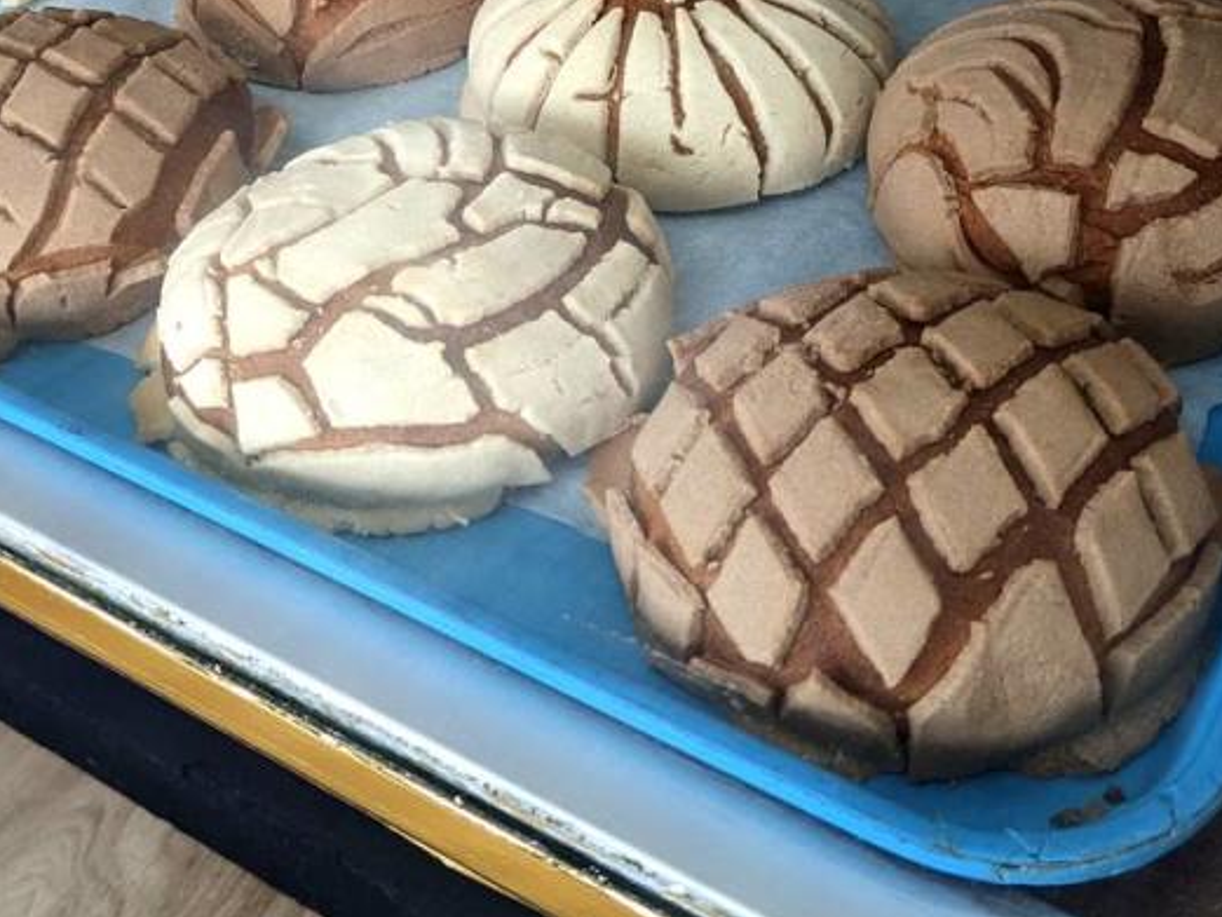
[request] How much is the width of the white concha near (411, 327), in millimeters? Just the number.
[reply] 112
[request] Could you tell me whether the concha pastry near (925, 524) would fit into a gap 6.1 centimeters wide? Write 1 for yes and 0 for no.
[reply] 0
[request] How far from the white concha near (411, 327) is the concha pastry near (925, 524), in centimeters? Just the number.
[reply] 11.8
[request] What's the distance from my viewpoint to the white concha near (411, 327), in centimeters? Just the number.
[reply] 55.5
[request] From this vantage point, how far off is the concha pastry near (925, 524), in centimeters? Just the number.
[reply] 49.3
